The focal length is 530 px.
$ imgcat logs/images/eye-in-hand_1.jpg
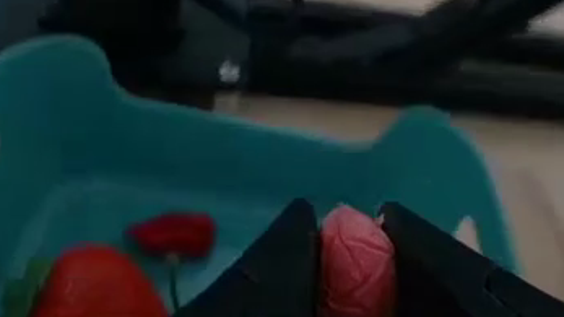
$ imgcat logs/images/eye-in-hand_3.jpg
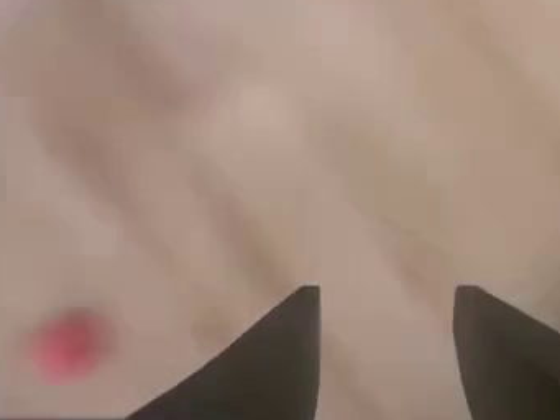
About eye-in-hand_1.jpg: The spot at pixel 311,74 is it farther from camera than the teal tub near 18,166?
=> Yep
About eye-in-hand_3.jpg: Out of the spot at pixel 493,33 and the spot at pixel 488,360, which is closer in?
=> The spot at pixel 488,360
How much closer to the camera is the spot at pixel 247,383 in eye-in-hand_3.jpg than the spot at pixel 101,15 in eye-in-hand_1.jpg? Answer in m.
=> 0.169m
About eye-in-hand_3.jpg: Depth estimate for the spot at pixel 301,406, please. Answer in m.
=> 0.080m
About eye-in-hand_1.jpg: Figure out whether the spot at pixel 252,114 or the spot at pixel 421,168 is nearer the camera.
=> The spot at pixel 421,168
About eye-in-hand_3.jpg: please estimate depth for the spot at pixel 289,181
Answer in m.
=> 0.235m
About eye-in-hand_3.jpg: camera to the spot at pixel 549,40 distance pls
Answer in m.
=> 0.208m
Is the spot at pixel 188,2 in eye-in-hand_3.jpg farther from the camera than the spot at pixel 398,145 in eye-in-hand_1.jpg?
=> Yep
